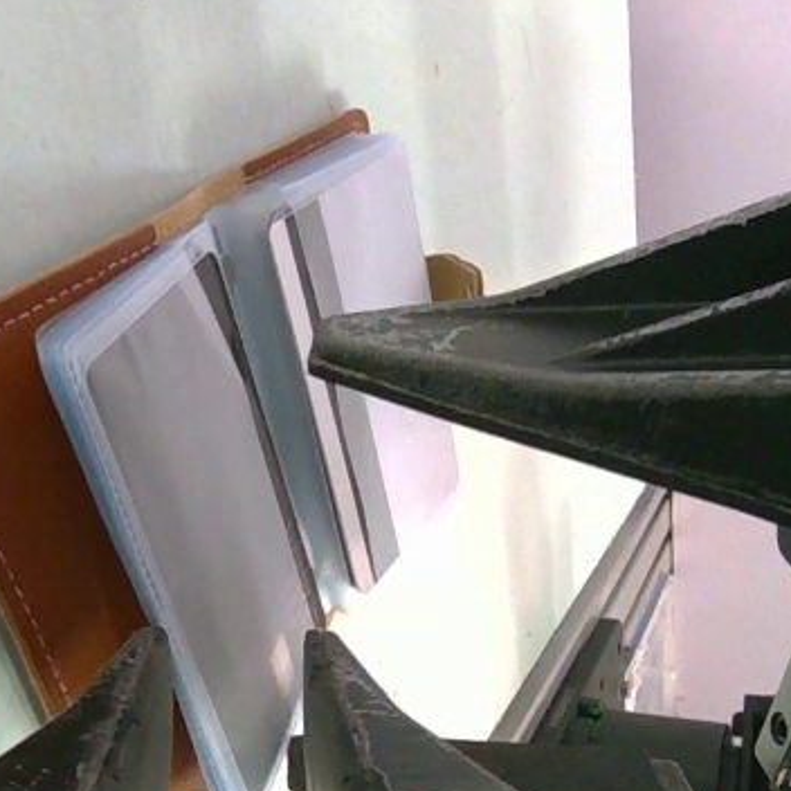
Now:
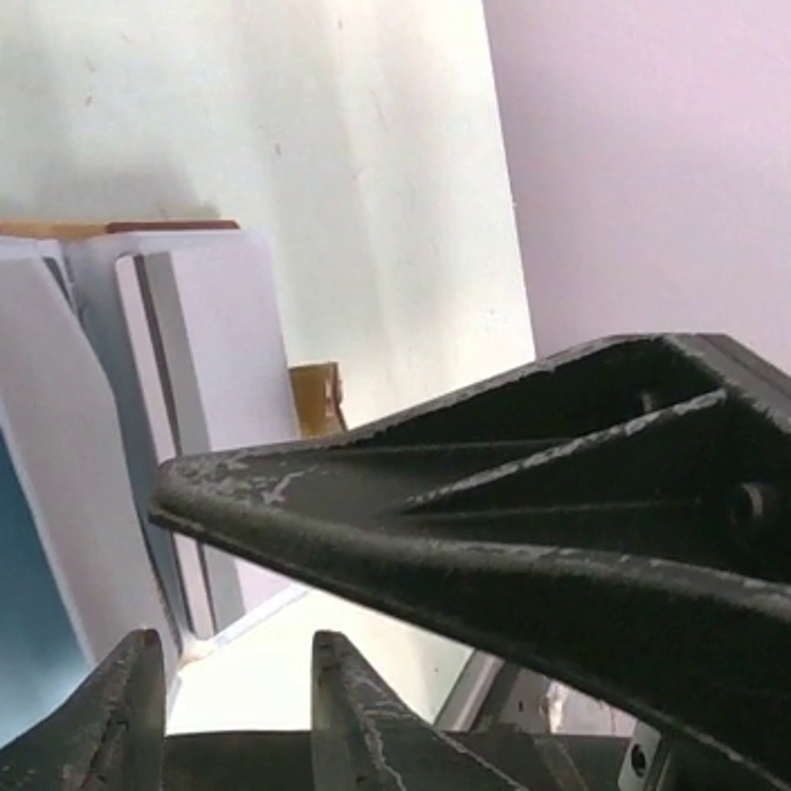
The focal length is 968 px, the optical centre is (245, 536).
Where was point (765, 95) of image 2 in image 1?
out of view
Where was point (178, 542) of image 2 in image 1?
[331, 438]
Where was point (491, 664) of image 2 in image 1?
[577, 637]
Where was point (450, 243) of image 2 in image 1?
[578, 201]
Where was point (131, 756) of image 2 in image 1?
on the gripper
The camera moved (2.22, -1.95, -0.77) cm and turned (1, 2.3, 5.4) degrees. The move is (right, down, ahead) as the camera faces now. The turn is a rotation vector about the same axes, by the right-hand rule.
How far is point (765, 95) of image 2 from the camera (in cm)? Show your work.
In image 1: out of view, so can't triangulate
Estimated depth ≈ 54.3 cm
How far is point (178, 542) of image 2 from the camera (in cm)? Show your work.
In image 1: (331, 438)
Lens distortion: small
Without the rotation = (331, 438) rotated by (-1, -2.3, -5.4) degrees = (283, 449)
Disparity in x = 283 − 178 = 105 px
Pixels from centre = 283 − 245 = 38 px
Depth = (focal length × move right − pixels from centre × move ahead) ÷ disparity = (968 × 2.22 − 38 × (-0.77)) ÷ 105 = (2148.96 − (-29.26)) ÷ 105 = 2178.22 ÷ 105 = 20.7 cm
